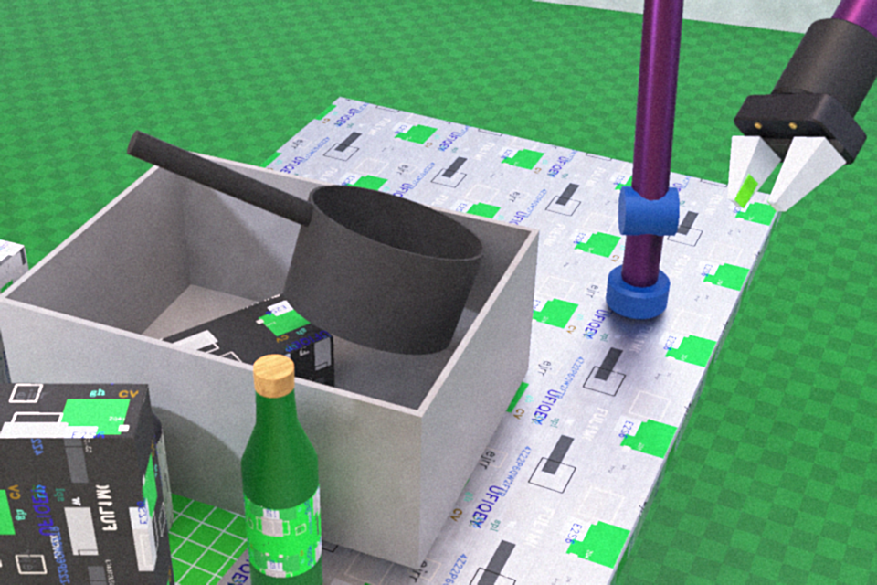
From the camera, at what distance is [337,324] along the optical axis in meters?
1.141

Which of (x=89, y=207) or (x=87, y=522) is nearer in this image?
(x=87, y=522)

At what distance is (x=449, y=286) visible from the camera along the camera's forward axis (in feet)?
3.762

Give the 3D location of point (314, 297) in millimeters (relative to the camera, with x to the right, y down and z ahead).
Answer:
(-110, 4, 1148)

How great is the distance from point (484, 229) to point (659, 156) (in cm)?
21.3

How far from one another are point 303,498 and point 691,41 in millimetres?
3018

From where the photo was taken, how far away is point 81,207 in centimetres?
293.0

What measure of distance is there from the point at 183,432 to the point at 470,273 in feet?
0.949

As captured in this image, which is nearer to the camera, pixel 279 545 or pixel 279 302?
pixel 279 545

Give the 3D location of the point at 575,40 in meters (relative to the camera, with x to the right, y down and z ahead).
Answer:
(0.395, -0.728, 3.752)

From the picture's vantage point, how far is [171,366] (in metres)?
1.086

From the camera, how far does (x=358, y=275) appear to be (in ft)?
3.686

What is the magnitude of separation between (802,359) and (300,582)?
1.691 metres

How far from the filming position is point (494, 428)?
1253 millimetres

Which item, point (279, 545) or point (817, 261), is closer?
point (279, 545)

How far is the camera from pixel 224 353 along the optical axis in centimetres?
124.0

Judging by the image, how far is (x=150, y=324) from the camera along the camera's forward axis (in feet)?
4.527
